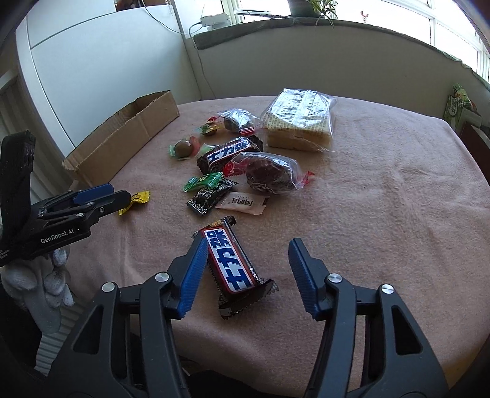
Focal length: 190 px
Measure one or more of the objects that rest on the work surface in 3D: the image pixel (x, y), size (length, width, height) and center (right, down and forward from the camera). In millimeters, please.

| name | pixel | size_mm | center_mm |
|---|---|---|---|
| brown snack in clear wrapper | [267, 173] | [74, 24, 34] | [21, -17, 165] |

